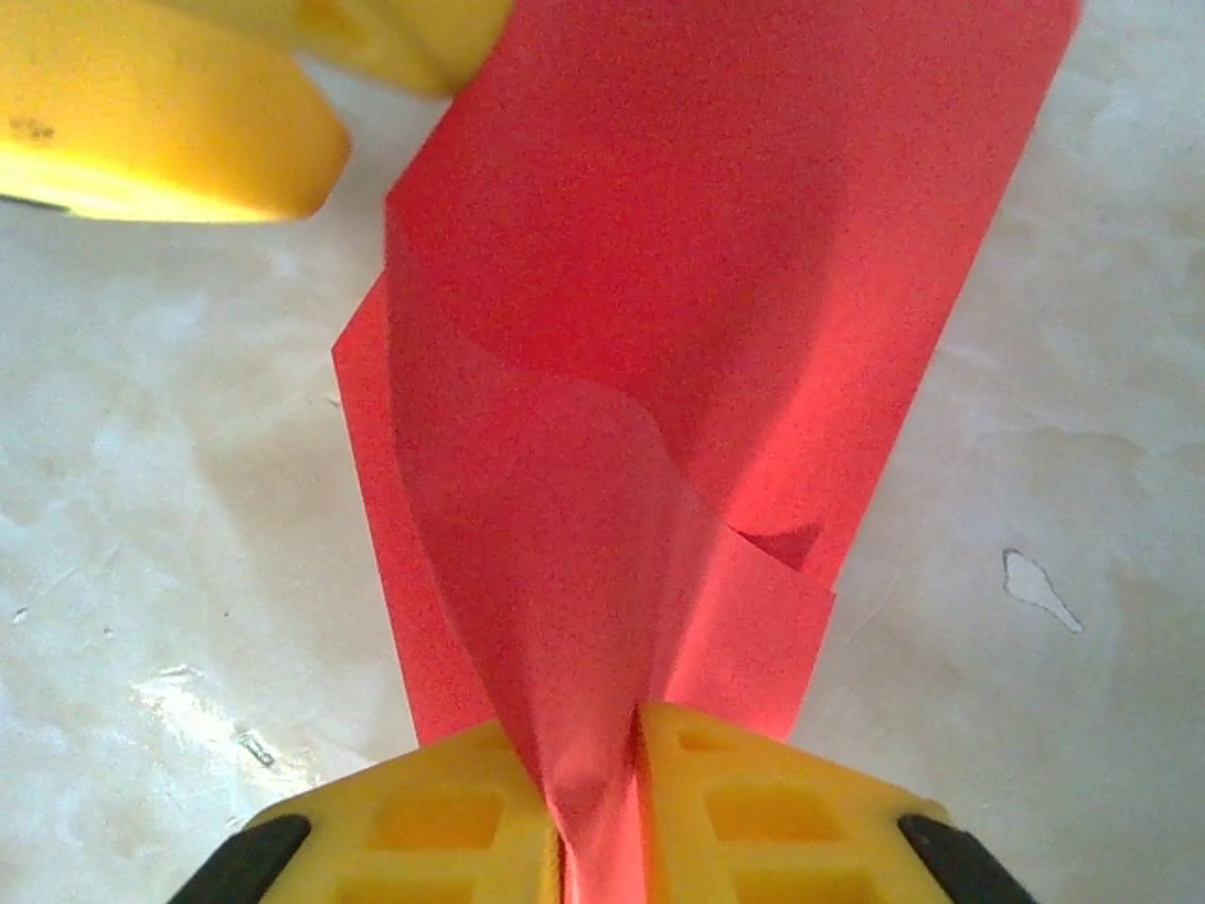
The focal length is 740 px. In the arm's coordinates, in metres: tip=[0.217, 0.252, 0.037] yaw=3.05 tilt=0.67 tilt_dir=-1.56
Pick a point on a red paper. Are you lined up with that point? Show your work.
Red paper: pixel (554, 302)
Where the gripper would land if it went straight down: (620, 711)
Error right in the picture ≈ -0.010 m
Error up in the picture ≈ 0.066 m
Picture right, in the arm's axes = (cos(yaw), sin(yaw)) = (cos(3.05), sin(3.05)) = (-0.996, 0.091)
Picture up, in the arm's axes = (-sin(yaw), cos(yaw)) = (-0.091, -0.996)
Move = error right × picture right + error up × picture up = -0.010 × (-0.996, 0.091) + 0.066 × (-0.091, -0.996) = (0.004, -0.067) m
New position = tip + move = (0.217, 0.252) + (0.004, -0.067) = (0.221, 0.185) m
Distance to move = √(0.004² + (-0.067)²) = 0.067 m
Lined up (within 0.02 m)? 0.067 ≥ 0.02, so no
